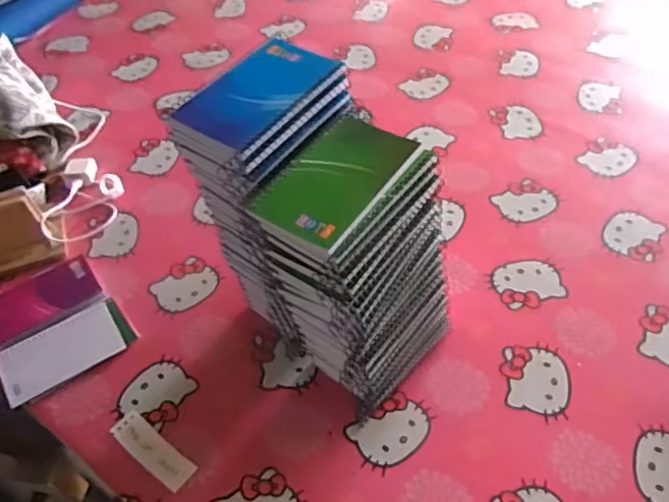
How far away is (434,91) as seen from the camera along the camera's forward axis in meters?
0.954

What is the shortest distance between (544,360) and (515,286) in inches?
4.13

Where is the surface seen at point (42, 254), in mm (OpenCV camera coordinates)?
(-372, 7, 779)

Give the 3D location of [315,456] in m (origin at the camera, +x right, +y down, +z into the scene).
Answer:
(-0.019, 0.209, 0.571)

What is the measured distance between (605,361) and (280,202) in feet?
1.300

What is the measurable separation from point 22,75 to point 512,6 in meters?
0.834

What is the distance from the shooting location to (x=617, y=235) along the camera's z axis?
2.339 ft

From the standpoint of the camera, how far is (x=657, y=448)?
0.532m

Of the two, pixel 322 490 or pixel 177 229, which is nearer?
pixel 322 490

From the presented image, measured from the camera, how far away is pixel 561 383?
589 millimetres

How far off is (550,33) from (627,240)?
1.600ft

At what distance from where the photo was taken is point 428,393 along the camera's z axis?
0.601 metres

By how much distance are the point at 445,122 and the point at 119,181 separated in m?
0.482

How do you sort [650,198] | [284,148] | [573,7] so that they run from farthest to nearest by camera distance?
[573,7], [650,198], [284,148]

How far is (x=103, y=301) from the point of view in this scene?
721mm

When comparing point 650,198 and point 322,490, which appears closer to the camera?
point 322,490

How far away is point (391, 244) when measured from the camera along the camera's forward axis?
18.32 inches

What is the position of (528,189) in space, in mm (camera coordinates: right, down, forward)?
(265, -82, 780)

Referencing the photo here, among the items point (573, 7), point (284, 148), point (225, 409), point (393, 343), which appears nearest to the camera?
point (284, 148)

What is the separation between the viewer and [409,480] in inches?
21.39

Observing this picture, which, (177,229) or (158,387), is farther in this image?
(177,229)

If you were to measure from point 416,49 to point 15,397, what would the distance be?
0.807 metres

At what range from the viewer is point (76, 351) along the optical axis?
0.679 m
